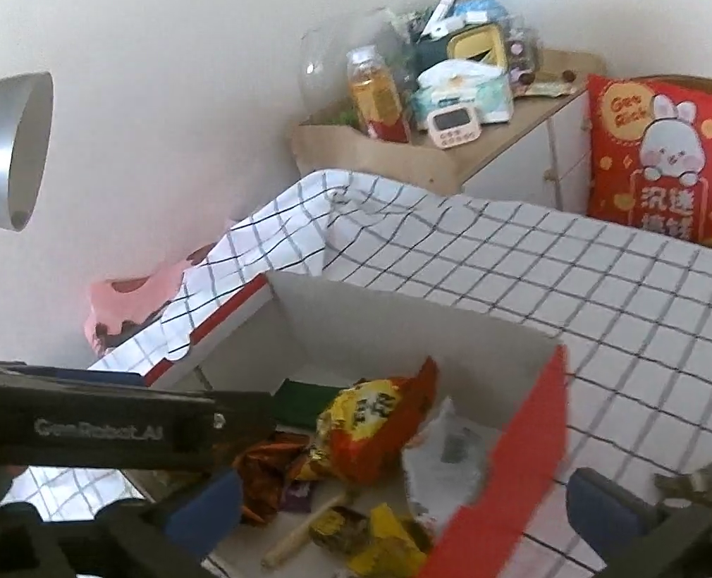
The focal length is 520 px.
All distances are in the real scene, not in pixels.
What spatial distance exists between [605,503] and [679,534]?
0.028 meters

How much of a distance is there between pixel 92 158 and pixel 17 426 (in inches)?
27.27

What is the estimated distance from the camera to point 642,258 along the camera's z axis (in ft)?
1.608

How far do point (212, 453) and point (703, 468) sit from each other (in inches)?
12.07

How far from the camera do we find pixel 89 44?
632 millimetres

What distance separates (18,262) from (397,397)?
0.593 m

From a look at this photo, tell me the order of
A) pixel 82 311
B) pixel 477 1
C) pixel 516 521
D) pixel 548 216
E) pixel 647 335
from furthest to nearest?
pixel 477 1 > pixel 82 311 > pixel 548 216 > pixel 647 335 > pixel 516 521

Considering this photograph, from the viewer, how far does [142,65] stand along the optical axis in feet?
2.284

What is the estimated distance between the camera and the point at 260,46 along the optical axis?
32.30 inches

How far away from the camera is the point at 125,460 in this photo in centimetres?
11.6

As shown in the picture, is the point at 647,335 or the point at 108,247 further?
the point at 108,247

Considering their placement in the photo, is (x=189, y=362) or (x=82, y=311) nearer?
(x=189, y=362)

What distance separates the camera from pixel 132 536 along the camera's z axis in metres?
0.073

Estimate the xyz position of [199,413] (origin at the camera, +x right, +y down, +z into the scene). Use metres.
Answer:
(-0.041, 0.031, 0.129)

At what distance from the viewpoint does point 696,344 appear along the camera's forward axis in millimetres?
381

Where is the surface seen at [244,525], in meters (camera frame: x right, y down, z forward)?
(-0.090, 0.180, 0.371)

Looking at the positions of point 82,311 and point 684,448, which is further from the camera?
point 82,311

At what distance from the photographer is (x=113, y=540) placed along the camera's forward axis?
0.236 feet

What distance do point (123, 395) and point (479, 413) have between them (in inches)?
12.28

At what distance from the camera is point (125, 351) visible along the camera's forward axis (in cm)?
58.0

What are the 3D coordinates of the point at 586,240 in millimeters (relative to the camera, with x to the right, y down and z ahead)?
(255, -59, 545)

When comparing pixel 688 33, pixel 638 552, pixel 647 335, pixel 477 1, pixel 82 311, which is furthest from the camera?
pixel 477 1

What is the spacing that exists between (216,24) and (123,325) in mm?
491
